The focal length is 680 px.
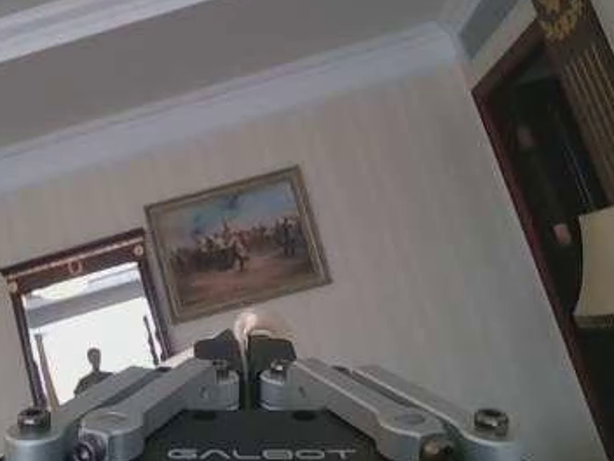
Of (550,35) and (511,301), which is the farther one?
(511,301)

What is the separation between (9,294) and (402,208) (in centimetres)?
199.6

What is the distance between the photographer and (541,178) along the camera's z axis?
11.223 feet

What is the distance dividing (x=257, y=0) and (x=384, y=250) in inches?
54.98

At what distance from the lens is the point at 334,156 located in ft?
11.549

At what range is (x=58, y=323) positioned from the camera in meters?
3.251

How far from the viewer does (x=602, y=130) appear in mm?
2547

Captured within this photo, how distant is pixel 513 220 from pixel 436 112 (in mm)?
655

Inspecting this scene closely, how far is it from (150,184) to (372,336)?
133.1cm

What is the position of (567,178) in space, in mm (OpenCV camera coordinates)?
(1212, -248, 3408)

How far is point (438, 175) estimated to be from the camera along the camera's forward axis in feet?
11.624

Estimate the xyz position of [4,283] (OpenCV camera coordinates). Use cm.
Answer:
(-153.0, 27.6, 330.4)

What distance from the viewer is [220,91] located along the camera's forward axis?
350.6 cm

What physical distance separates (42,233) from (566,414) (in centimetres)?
267.1

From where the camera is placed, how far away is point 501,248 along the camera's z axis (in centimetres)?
351.3

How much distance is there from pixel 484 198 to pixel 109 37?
6.539 ft

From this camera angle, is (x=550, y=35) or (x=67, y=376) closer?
(x=550, y=35)

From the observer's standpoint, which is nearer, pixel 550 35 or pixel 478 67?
pixel 550 35

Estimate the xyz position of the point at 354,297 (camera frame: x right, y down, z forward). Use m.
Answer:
(0.224, 0.325, 3.429)

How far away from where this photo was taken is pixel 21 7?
237.7 cm

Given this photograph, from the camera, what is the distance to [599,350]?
3327mm
